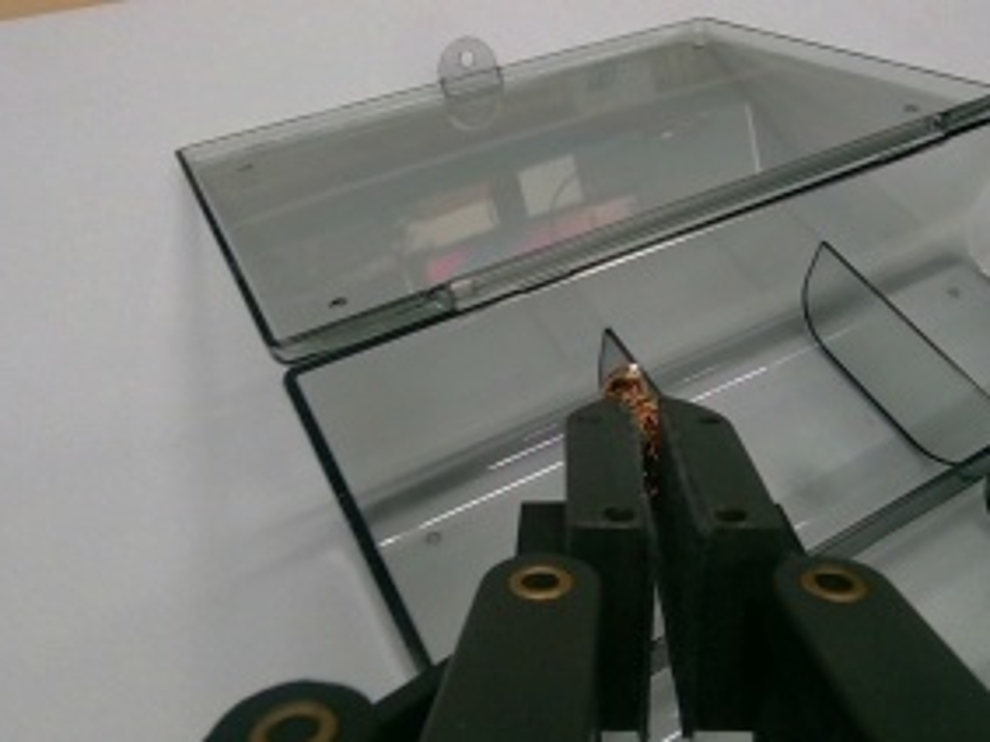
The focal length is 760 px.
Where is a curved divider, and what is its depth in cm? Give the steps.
Position in the image: (890, 358)
Opposite edges: (865, 392), (920, 333)
Apparent size = √((920 − 865)² + (392 − 333)²) = 81 px
Physical size ≈ 1.8 cm
Depth = focal length × physical size ÷ apparent size = 760 × 1.8 ÷ 81 = 16.9 cm
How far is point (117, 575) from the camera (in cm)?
14.4
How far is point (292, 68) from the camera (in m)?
0.243
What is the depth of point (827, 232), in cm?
17.5
